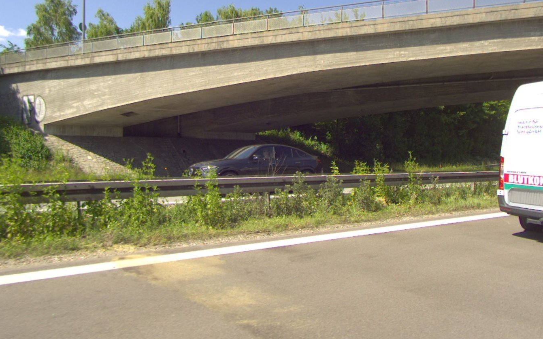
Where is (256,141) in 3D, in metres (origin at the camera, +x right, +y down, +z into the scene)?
(-1.44, -2.51, 37.48)

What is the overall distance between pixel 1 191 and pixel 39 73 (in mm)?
26671

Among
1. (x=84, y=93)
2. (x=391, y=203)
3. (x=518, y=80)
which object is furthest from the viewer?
(x=518, y=80)

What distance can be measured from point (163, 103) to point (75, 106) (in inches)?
243

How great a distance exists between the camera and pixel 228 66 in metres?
23.5

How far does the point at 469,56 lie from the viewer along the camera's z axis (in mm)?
21085

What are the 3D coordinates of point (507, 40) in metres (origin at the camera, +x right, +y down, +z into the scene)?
(10.87, -5.75, 18.99)

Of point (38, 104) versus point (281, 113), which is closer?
point (38, 104)

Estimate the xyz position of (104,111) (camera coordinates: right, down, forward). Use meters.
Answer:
(-11.96, -3.99, 27.52)

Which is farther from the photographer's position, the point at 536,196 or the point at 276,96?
the point at 276,96

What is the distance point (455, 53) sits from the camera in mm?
20564

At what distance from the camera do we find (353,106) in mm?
33054

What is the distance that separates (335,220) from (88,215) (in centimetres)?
450

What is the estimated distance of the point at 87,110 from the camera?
1055 inches

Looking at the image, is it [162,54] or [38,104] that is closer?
[162,54]

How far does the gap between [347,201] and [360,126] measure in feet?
109

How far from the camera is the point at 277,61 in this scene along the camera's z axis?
2267 cm

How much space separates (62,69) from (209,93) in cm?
1102

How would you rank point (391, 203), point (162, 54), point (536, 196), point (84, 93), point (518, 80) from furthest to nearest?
1. point (518, 80)
2. point (84, 93)
3. point (162, 54)
4. point (391, 203)
5. point (536, 196)

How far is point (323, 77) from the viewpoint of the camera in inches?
951

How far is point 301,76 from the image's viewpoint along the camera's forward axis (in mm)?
23836

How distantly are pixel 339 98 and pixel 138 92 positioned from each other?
602 inches

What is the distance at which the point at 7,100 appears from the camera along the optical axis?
1130 inches
